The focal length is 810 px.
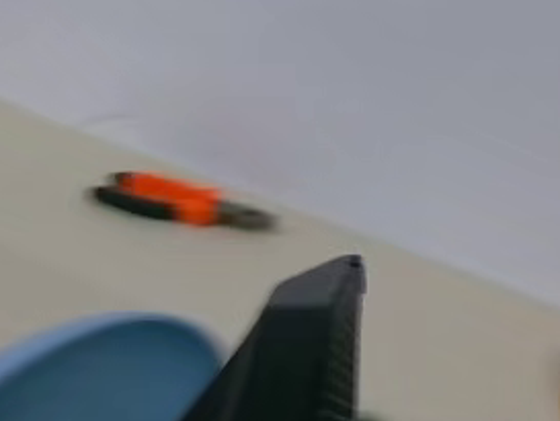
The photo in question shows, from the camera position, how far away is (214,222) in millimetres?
671

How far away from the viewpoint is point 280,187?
70.9 centimetres

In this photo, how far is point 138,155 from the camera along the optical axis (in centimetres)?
76.7

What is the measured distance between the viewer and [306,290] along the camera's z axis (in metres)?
0.083

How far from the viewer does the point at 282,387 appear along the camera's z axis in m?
0.069

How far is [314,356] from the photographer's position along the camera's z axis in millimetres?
71
